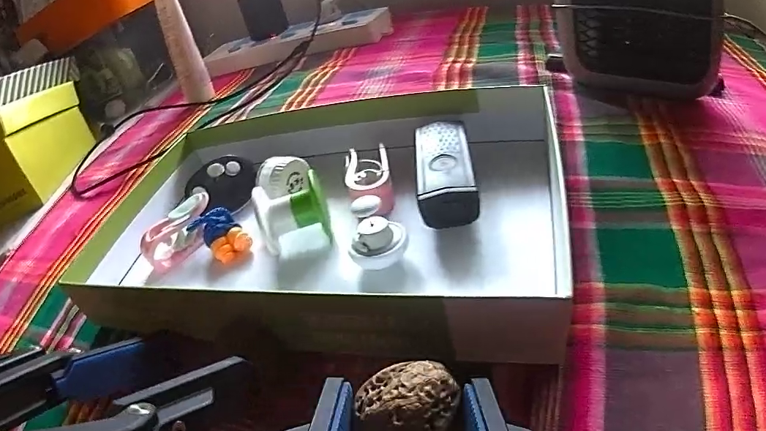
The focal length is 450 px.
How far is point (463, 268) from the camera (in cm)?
18.4
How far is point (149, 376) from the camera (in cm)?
16.2
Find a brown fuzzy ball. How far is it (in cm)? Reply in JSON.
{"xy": [407, 403], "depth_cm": 11.0}
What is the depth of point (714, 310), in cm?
14.3
